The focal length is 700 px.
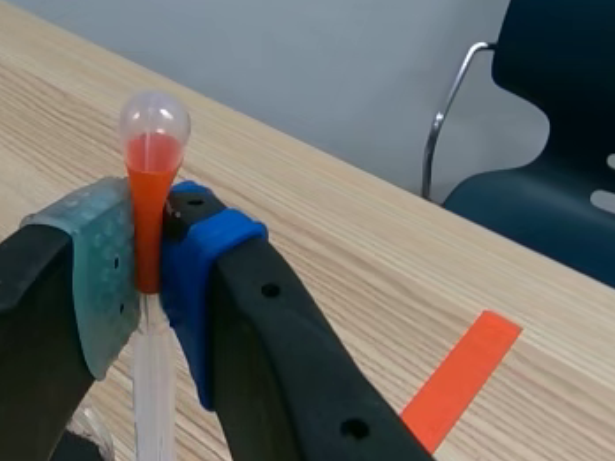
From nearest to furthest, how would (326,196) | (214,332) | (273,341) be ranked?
(273,341)
(214,332)
(326,196)

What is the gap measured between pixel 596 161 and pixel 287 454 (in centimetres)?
89.9

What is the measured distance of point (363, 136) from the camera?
102.6 centimetres

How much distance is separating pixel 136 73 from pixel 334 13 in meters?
0.46

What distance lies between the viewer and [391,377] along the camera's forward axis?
32.6 centimetres

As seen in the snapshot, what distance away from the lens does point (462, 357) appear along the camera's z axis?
1.115ft

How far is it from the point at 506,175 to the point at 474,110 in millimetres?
98

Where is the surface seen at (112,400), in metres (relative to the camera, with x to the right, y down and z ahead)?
(-0.085, 0.074, 0.297)

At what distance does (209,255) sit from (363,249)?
299mm

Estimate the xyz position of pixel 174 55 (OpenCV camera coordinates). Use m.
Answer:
(-0.195, -0.256, 0.985)

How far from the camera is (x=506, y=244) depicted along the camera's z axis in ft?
1.36

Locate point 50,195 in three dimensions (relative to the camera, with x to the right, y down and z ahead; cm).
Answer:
(-15.3, -2.1, 39.6)

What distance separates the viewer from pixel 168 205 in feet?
0.37

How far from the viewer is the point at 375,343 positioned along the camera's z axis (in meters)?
0.34

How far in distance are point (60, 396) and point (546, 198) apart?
2.919ft

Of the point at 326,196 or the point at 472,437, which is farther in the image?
the point at 326,196

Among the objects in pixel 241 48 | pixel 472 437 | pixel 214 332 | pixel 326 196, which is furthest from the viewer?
pixel 241 48

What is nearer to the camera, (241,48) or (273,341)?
(273,341)

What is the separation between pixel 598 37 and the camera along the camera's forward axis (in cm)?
80.7

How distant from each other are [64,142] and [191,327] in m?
0.37

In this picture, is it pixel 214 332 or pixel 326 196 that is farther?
pixel 326 196

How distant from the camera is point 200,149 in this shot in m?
0.45

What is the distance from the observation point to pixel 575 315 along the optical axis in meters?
0.37
